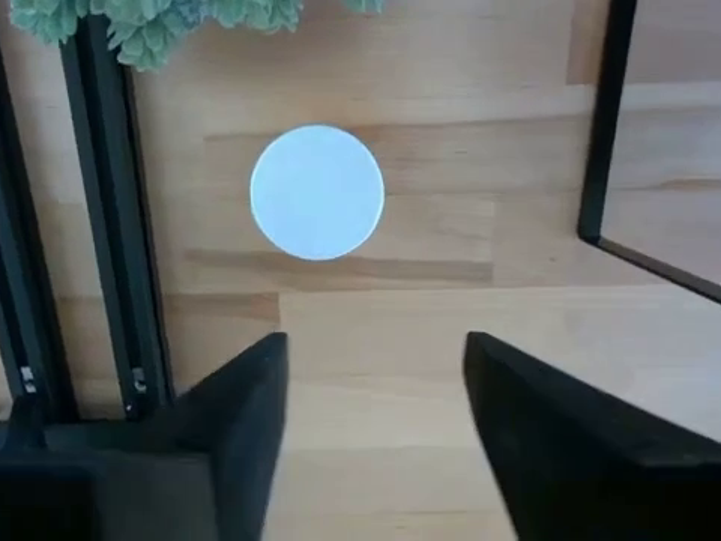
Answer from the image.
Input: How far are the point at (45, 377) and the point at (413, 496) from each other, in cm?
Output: Approximately 21.0 centimetres.
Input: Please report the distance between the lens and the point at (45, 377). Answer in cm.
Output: Roughly 22.0 centimetres.
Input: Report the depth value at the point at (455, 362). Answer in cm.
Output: I'd estimate 25.9 centimetres.
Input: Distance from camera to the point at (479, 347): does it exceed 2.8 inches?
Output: Yep.
